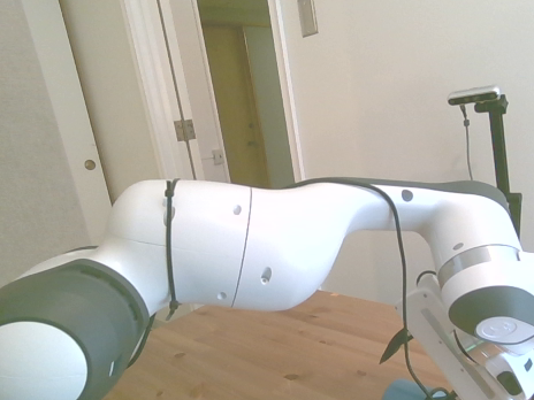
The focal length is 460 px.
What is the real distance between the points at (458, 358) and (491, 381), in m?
0.051
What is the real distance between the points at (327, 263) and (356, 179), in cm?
11.7
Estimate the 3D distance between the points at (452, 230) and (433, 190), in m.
0.051
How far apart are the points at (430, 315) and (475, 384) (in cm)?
10.2
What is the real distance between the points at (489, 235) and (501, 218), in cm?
3.2
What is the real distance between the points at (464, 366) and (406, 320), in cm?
9.5
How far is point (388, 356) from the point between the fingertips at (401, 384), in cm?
5.1
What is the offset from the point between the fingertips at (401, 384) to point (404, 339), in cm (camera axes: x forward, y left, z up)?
-4.2, 0.2, 7.9
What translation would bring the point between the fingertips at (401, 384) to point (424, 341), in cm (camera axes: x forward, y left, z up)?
-7.4, -2.0, 8.3
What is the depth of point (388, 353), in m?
0.684
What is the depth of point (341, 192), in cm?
43.6
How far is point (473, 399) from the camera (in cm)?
59.4
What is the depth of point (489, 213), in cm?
48.3
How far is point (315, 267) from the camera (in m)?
0.376
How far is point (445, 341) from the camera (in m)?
0.601
